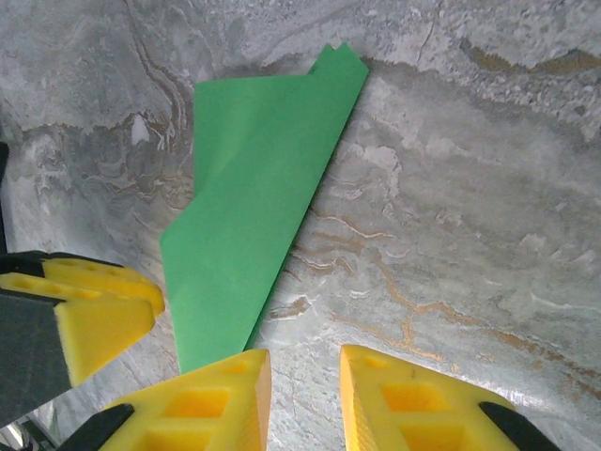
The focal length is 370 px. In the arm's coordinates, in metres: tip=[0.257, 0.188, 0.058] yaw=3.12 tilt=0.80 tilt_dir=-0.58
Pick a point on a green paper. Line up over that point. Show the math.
Green paper: pixel (268, 132)
Spot straight below the gripper: (388, 322)
Gap right in the picture ≈ -0.052 m
Gap up in the picture ≈ 0.071 m
Picture right, in the arm's axes = (cos(yaw), sin(yaw)) = (cos(3.12), sin(3.12)) = (-1.000, 0.022)
Picture up, in the arm's axes = (-sin(yaw), cos(yaw)) = (-0.022, -1.000)
Move = gap right × picture right + gap up × picture up = -0.052 × (-1.000, 0.022) + 0.071 × (-0.022, -1.000) = (0.050, -0.072) m
Target = tip + move = (0.257, 0.188) + (0.050, -0.072) = (0.307, 0.116) m
Length of the move = √(0.050² + (-0.072)²) = 0.088 m
Lined up before moving (within 0.02 m)? 0.088 ≥ 0.02, so no
